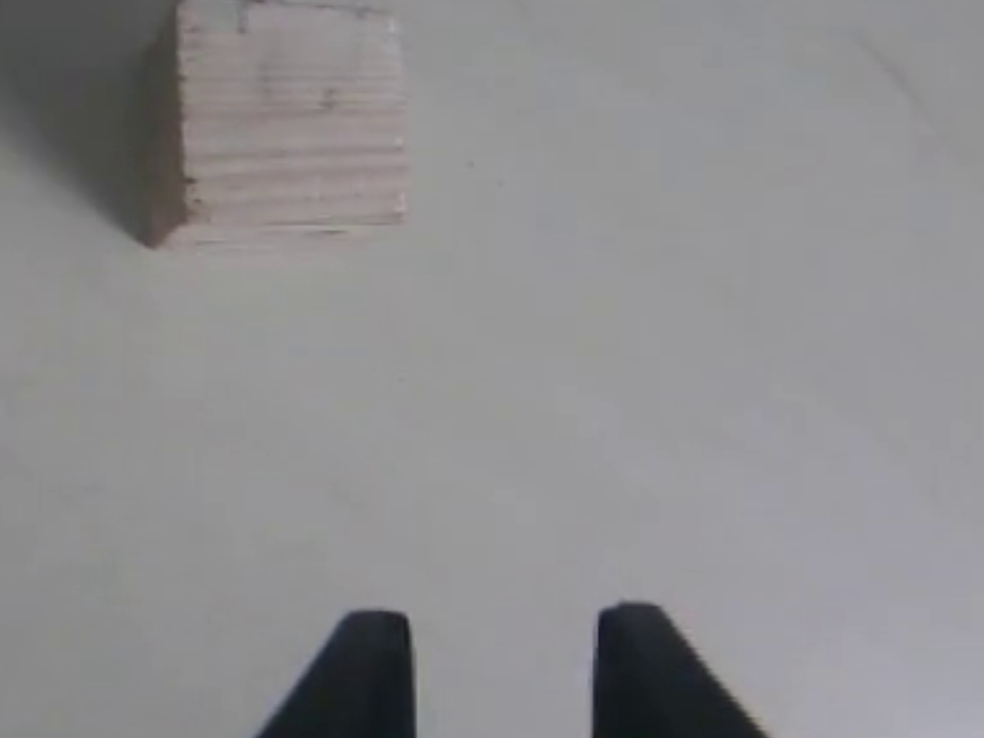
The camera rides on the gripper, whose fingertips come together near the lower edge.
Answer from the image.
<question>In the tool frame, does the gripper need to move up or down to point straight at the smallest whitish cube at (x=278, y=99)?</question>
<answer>up</answer>
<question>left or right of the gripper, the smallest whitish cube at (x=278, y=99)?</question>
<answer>left</answer>
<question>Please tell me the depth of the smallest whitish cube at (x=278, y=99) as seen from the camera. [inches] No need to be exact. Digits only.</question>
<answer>11</answer>
